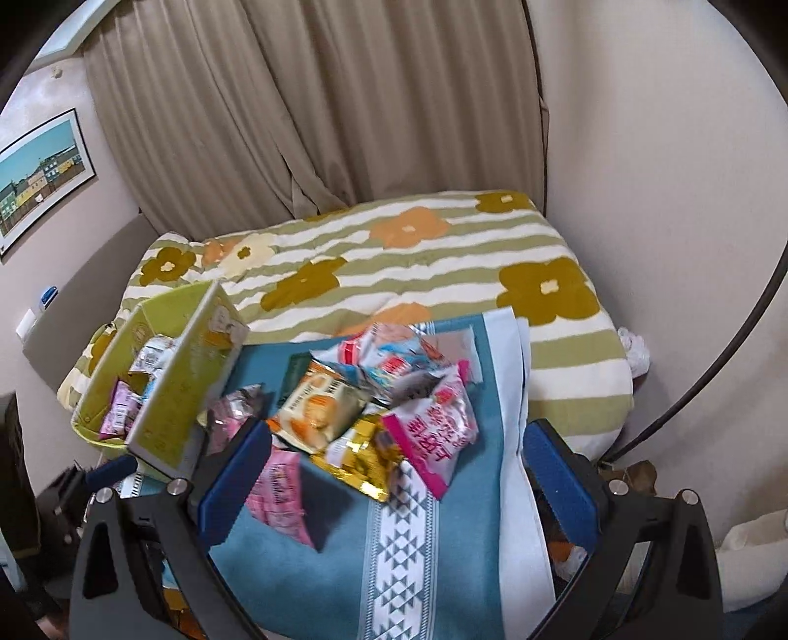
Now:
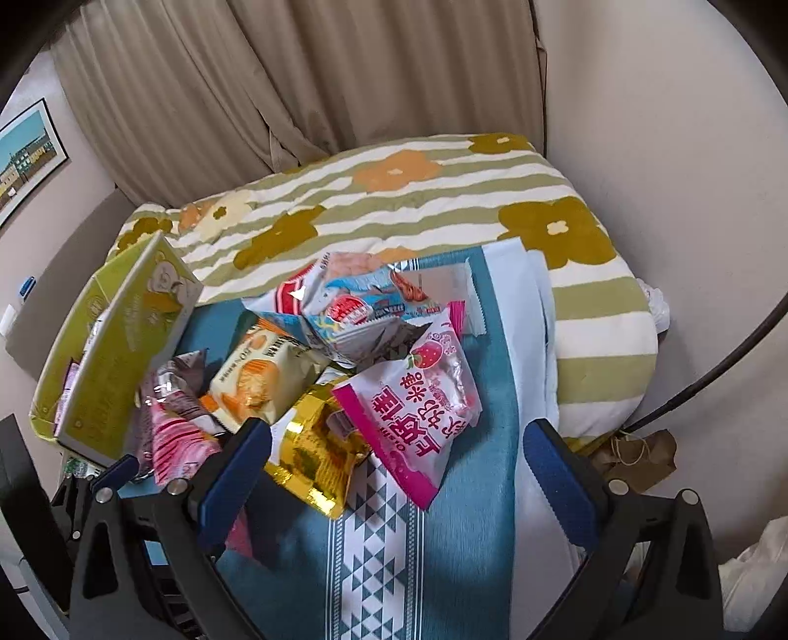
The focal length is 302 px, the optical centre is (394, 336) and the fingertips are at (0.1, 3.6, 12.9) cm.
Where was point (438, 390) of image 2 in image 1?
[450, 418]
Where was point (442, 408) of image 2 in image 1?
[452, 429]
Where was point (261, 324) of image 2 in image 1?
[315, 368]
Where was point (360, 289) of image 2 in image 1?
[401, 351]
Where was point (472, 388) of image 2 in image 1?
[472, 417]
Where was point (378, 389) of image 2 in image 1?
[412, 417]
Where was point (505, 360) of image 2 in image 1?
[495, 400]
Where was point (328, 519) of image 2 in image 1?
[370, 506]
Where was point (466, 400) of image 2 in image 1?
[468, 425]
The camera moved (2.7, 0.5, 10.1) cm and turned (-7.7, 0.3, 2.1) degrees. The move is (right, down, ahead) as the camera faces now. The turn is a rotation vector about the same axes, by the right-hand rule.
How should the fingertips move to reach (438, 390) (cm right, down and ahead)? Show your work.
Same point in image 1: (450, 418)
Lens distortion: too large to triangulate
Depth ≈ 17.5 cm
Right of the camera = (x − centre x) × depth ÷ focal length = (438 − 394) × 17.5 ÷ 302 = 2.5 cm
Down from the camera = (y − centre y) × depth ÷ focal length = (390 − 336) × 17.5 ÷ 302 = 3.1 cm
Offset = (right, down, depth) − fingertips = (2.5, 3.1, 17.5) − (0.1, 3.6, 12.9) = (2.4, -0.5, 4.6) cm
If I closed now, would that point be between the fingertips? no
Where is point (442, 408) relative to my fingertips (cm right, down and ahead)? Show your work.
Same point in image 1: (452, 429)
Lens distortion: too large to triangulate
Depth ≈ 17.2 cm
Right of the camera = (x − centre x) × depth ÷ focal length = (442 − 394) × 17.2 ÷ 302 = 2.7 cm
Down from the camera = (y − centre y) × depth ÷ focal length = (408 − 336) × 17.2 ÷ 302 = 4.1 cm
Offset = (right, down, depth) − fingertips = (2.7, 4.1, 17.2) − (0.1, 3.6, 12.9) = (2.6, 0.5, 4.3) cm
If I closed now, would that point be between the fingertips? no
